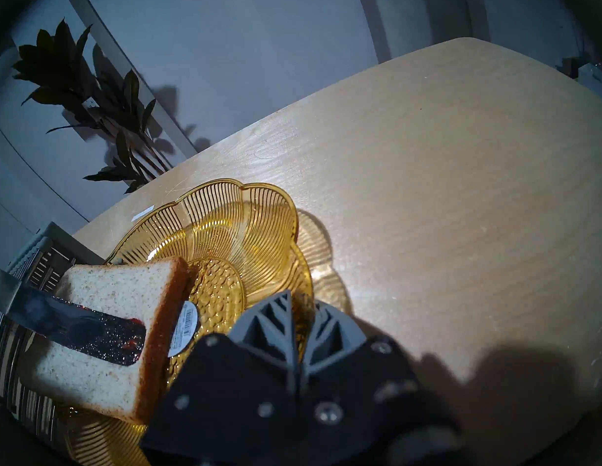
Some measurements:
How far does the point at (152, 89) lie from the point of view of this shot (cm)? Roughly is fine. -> 132 centimetres, roughly.
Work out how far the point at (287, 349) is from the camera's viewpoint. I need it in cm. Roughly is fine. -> 8 centimetres, roughly.
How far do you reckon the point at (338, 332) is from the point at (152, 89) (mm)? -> Approximately 1812 millimetres.
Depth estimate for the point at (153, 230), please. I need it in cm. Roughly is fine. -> I'd estimate 20 centimetres.
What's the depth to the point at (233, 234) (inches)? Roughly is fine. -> About 7 inches.
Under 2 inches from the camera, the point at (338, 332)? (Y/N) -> N
